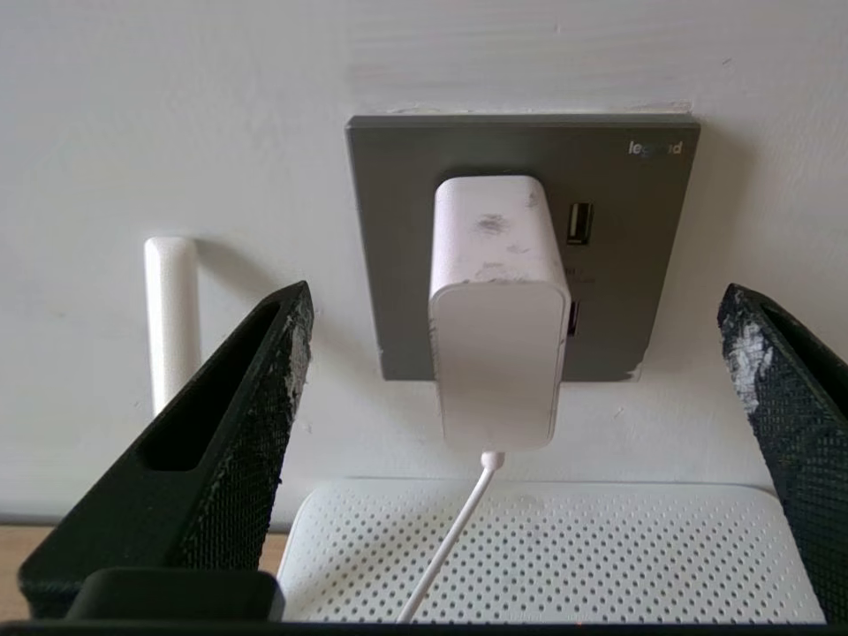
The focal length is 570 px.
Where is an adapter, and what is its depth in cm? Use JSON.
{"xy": [495, 313], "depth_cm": 12.1}
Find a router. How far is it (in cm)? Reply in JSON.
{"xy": [557, 548], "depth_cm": 23.0}
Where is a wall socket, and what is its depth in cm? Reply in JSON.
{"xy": [653, 255], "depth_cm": 16.3}
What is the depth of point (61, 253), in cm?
18.7
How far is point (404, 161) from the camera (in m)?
0.149
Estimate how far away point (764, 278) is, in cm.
17.3
